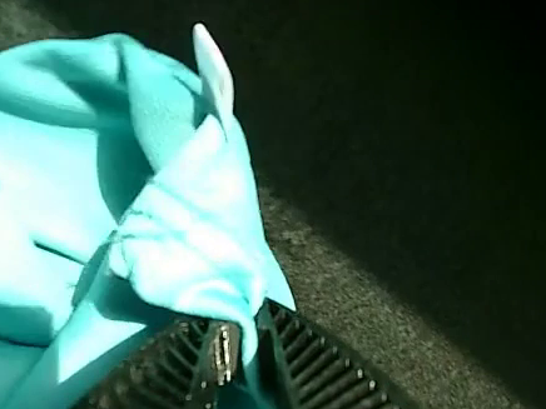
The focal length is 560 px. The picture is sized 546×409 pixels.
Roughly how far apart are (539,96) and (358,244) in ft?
0.30

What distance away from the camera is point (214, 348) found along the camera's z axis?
4.52 inches

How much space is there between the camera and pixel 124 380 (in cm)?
9.8

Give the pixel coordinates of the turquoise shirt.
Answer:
(58, 264)

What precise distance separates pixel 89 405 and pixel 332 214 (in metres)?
0.12

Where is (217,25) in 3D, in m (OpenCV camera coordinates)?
(-0.019, -0.062, 0.201)

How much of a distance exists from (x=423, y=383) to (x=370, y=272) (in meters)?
0.04

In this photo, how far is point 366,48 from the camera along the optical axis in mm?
208

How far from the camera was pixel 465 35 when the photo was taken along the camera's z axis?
0.702 ft

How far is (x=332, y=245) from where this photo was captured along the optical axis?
19.7 cm

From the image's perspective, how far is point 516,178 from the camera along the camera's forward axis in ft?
0.69

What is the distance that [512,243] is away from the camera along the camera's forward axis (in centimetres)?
20.7

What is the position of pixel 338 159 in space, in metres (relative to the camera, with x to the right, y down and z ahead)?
(0.023, -0.016, 0.201)

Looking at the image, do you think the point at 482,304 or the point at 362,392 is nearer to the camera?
the point at 362,392

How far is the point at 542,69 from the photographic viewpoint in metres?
0.22

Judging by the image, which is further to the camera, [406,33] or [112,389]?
[406,33]

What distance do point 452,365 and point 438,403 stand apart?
0.047ft

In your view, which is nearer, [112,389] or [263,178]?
[112,389]
